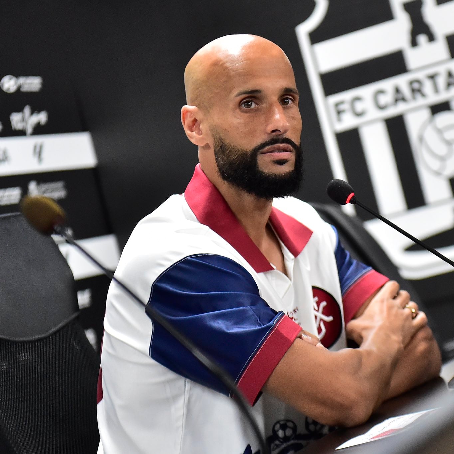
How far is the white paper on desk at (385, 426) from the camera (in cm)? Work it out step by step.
Opposite edges: (335, 449), (435, 408)
True size ≈ 13.7 cm
Size in the image = √((435 − 335)² + (449 − 408)²) = 108 px
Focal length ≈ 2590 px
Depth = focal length × true size / size in the image = 2590 × 13.7 / 108 = 328.5 cm
